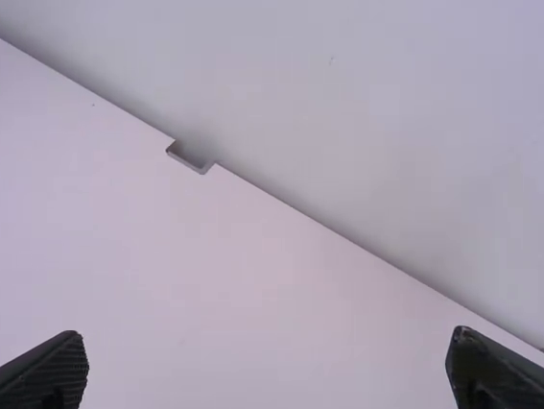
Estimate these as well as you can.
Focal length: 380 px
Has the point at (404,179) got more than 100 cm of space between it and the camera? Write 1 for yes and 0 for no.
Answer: 0
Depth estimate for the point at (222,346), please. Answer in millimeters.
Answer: About 382 mm from the camera.
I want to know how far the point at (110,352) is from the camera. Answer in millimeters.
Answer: The camera is 344 mm from the point at (110,352).
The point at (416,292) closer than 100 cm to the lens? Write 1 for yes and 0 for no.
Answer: 1
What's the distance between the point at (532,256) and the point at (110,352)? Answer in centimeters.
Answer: I'd say 47.2 cm.
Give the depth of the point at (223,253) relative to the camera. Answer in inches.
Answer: It's 17.6 in away.
